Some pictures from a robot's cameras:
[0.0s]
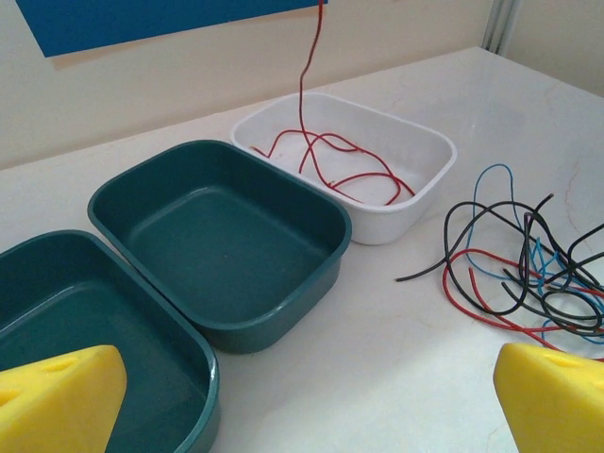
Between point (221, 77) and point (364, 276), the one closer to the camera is point (364, 276).
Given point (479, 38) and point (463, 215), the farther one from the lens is point (479, 38).
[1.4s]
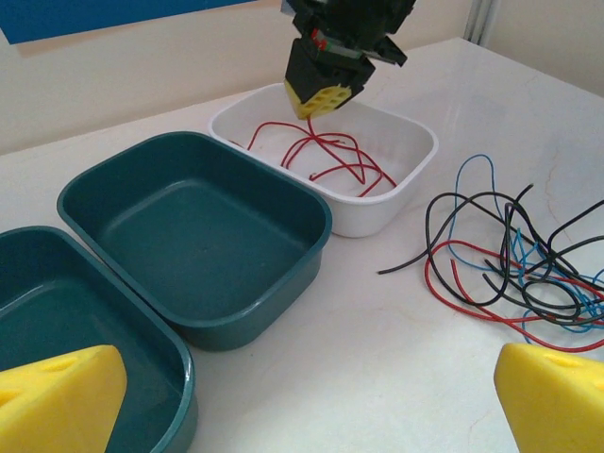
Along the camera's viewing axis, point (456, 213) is four hundred two millimetres out.
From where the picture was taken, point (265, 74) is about six hundred thirty-two millimetres away.
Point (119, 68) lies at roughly five hundred nineteen millimetres from the camera.
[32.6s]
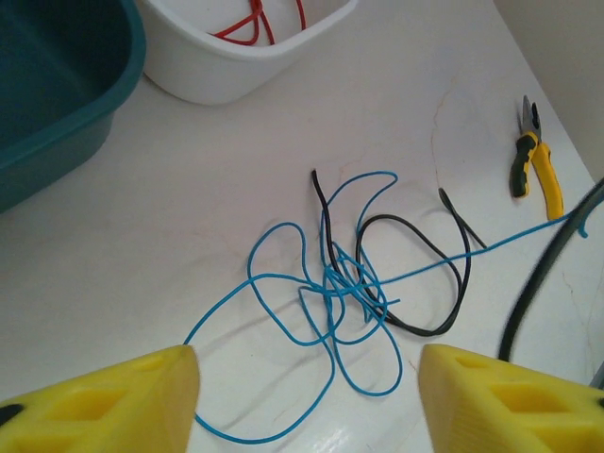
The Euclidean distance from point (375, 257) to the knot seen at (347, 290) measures thirty-eight millimetres.
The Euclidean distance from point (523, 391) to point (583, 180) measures five hundred twenty-seven millimetres.
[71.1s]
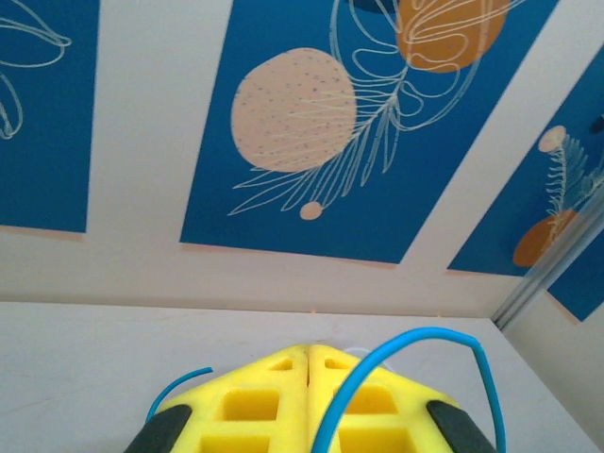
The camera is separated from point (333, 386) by seventy-one millimetres.
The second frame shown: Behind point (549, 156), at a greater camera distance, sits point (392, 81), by one hundred fifty-eight millimetres.
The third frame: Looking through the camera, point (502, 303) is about three hundred fifteen millimetres away.
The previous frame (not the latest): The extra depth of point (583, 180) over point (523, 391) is four hundred seven millimetres.
